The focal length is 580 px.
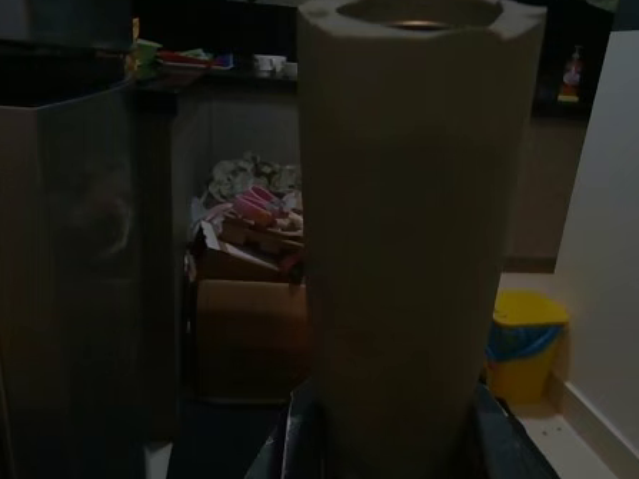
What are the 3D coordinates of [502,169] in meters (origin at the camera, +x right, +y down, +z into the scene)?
(0.020, -0.008, 0.063)

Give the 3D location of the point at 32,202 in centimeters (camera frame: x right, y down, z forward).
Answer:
(-21.3, -2.7, 43.8)

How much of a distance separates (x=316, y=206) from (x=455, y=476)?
0.150 feet

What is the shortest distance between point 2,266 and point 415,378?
1.492 ft

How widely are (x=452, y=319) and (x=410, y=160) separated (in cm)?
2.0

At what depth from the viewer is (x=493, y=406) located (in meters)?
0.08

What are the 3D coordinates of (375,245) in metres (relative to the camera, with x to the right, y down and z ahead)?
(0.006, 0.001, 0.064)

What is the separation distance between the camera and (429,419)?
0.245ft

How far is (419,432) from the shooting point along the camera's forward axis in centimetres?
7.6

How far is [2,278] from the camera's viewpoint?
17.73 inches

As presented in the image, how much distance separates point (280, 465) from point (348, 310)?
0.02m

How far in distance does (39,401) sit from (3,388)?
29 mm

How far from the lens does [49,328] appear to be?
470mm

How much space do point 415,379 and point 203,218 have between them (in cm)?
156.1

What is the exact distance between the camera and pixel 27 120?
16.72 inches

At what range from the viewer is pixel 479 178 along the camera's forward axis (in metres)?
0.06

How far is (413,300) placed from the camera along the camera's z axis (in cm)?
6.6

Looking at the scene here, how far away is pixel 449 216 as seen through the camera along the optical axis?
62mm
